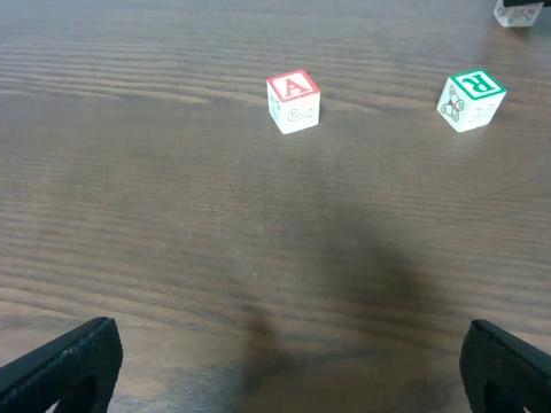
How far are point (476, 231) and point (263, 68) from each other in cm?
21.5

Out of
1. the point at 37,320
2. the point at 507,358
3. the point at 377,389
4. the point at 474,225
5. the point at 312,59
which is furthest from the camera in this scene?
the point at 312,59

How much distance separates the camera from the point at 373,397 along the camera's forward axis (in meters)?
0.17

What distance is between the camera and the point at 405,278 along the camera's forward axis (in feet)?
0.68

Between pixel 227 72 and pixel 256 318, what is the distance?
21.6 centimetres

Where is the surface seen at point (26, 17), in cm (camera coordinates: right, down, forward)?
(-25.5, -19.4, 38.8)

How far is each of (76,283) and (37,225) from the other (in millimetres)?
55

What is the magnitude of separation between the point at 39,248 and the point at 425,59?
330 mm

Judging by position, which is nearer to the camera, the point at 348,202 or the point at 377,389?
the point at 377,389

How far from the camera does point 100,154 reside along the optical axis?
0.27m

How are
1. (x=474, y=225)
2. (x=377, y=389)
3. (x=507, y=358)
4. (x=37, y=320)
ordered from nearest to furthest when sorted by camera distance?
(x=507, y=358) → (x=377, y=389) → (x=37, y=320) → (x=474, y=225)

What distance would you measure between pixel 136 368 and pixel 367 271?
132mm

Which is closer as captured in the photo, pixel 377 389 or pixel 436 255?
pixel 377 389

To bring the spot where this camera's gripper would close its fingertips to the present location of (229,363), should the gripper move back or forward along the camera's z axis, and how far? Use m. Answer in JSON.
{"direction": "forward", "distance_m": 0.092}

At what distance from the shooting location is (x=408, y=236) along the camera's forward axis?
223mm

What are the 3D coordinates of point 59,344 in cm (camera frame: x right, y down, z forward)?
(-4.4, 2.8, 7.7)

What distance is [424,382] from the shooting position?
177 mm

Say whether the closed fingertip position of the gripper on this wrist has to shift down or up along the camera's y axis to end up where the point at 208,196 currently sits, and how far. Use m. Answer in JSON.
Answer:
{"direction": "up", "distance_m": 0.040}

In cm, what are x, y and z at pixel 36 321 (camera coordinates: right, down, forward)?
(-12.9, 6.2, 20.3)

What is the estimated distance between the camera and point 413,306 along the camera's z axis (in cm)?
19.8

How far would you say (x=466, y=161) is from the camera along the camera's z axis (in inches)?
10.03

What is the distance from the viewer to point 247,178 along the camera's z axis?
0.25 m

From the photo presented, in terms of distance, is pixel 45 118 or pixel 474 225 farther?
pixel 45 118

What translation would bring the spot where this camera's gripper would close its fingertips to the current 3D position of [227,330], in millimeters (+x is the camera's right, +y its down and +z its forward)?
(-27, 31, 101)

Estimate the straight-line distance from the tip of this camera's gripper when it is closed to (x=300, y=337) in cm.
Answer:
10.3

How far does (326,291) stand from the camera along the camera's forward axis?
206 mm

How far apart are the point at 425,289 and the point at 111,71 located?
0.31 m
